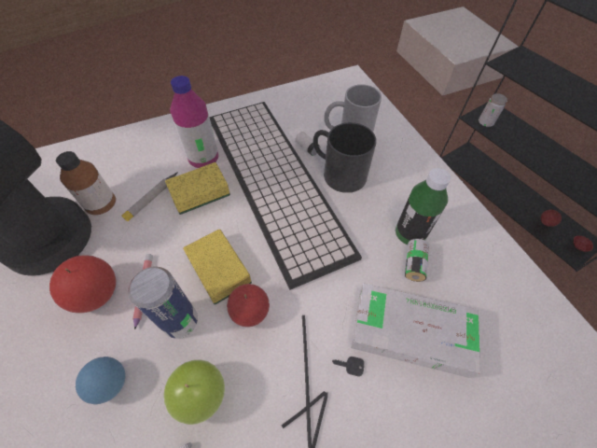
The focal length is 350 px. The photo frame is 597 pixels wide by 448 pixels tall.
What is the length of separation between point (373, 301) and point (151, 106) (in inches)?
85.32

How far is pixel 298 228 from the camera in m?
0.601

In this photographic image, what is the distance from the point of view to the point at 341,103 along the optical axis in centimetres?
67.1

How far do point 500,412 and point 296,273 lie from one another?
0.332m

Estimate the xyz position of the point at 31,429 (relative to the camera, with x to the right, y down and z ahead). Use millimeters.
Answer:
(-342, 263, 450)

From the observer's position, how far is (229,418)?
1.505 feet

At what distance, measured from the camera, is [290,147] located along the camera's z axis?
71.1 cm

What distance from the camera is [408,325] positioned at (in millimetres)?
492

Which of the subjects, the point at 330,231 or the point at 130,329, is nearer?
the point at 130,329

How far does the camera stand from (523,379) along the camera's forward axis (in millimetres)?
487

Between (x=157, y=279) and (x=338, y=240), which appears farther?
(x=338, y=240)

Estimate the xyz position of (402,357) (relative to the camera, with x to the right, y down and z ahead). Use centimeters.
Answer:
(14.4, 18.5, 48.6)

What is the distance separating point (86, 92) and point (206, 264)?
2.323 meters

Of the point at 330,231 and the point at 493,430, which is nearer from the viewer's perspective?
the point at 493,430

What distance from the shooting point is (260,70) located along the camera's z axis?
2.436 m

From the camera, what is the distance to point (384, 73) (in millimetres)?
2428

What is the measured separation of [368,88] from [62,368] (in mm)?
684
